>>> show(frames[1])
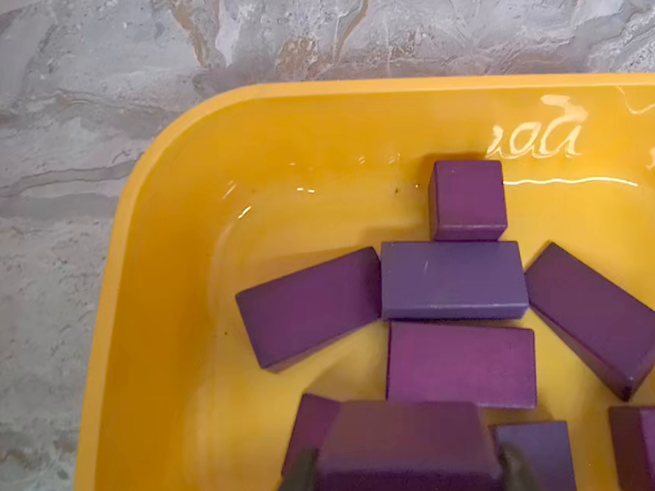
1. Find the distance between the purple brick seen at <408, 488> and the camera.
About 86 mm
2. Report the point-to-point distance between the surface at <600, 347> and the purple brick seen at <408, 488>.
About 150 mm
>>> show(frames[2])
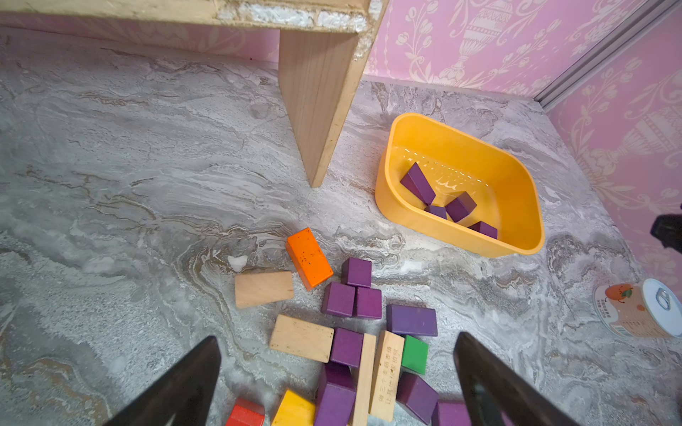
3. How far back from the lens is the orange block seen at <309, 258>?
About 270 mm
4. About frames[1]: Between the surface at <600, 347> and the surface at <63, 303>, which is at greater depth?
The surface at <63, 303>
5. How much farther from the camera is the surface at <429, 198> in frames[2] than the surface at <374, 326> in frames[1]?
148 mm
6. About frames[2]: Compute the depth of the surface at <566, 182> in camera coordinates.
About 510 mm
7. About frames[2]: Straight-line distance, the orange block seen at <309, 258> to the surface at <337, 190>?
About 117 mm
